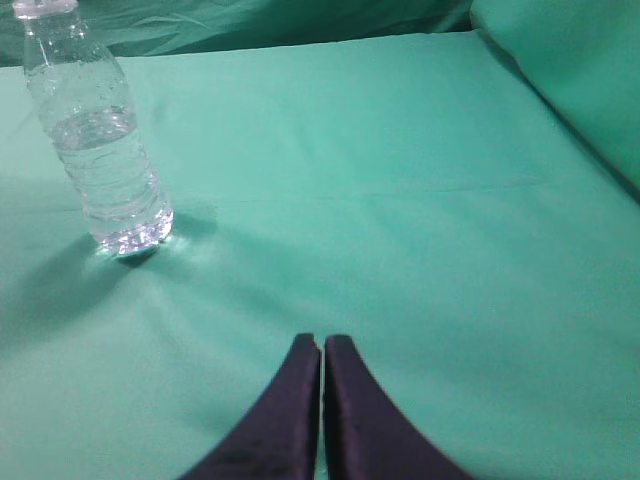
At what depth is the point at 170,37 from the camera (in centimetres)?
66.3

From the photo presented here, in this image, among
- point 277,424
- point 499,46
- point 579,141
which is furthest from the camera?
point 499,46

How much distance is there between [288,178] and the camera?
400 mm

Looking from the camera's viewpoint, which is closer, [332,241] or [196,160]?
[332,241]

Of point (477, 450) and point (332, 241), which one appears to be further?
point (332, 241)

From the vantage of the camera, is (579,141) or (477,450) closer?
(477,450)

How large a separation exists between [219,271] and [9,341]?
0.425 ft

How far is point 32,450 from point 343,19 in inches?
22.63

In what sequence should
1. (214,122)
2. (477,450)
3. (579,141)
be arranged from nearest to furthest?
(477,450)
(579,141)
(214,122)

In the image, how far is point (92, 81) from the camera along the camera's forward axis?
0.886ft

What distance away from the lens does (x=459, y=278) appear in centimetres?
29.5

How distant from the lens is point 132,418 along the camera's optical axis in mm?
249

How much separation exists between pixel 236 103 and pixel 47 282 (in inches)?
10.57

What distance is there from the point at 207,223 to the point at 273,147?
11.0 cm

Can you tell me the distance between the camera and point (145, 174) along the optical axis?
1.043ft

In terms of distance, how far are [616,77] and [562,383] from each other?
0.23 meters

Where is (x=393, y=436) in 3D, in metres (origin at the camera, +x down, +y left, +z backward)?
(0.032, -0.011, -0.075)

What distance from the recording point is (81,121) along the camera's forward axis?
27.3 centimetres

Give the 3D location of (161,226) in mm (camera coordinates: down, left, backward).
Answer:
(3, 113, -346)

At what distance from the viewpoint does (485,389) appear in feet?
0.78

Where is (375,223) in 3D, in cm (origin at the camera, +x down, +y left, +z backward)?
(0.1, -3.8, -34.4)

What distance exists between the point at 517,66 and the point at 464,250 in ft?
0.94

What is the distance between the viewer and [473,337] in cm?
26.2
